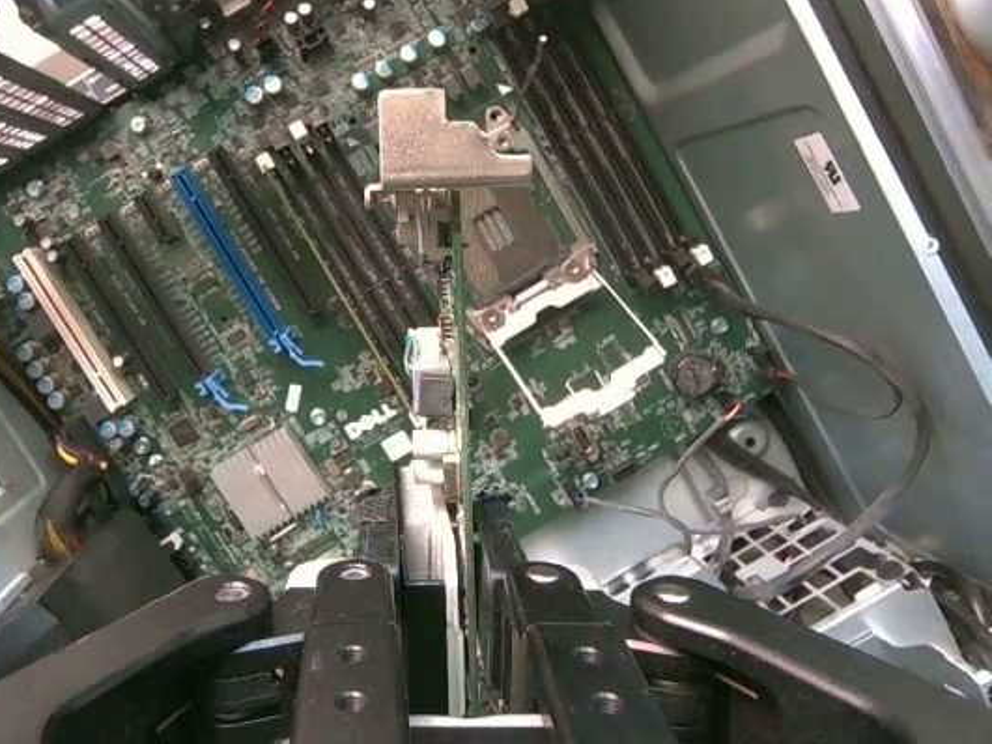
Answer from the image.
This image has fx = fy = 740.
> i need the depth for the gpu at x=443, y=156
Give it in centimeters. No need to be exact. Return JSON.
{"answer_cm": 13}
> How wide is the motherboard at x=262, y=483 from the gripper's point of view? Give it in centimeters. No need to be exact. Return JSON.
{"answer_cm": 31}
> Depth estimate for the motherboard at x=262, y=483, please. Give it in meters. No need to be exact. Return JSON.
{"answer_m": 0.36}
